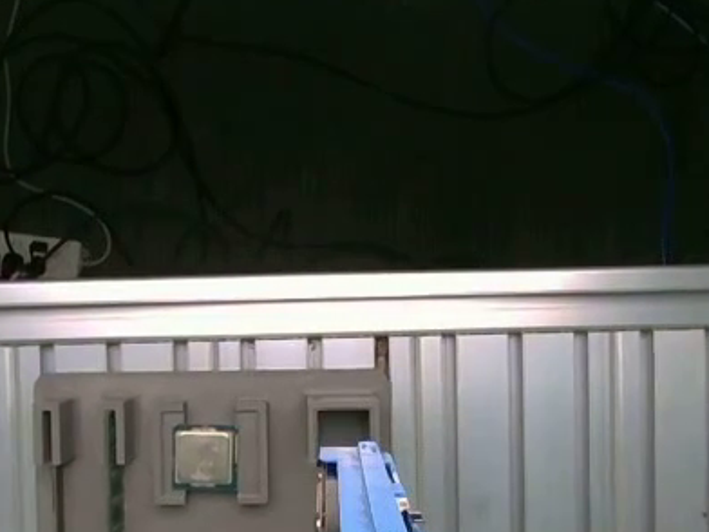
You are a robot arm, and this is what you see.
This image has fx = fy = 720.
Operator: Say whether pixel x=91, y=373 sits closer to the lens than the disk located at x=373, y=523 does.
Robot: Nope
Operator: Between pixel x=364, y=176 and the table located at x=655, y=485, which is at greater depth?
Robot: Pixel x=364, y=176
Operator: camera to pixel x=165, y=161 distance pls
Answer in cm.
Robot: Approx. 126.7 centimeters
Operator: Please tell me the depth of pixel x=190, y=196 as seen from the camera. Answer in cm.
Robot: Approx. 126.5 centimeters
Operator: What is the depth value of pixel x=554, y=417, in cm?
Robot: Approx. 42.8 centimeters
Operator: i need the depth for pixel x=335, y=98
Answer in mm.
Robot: Approx. 1289 millimeters
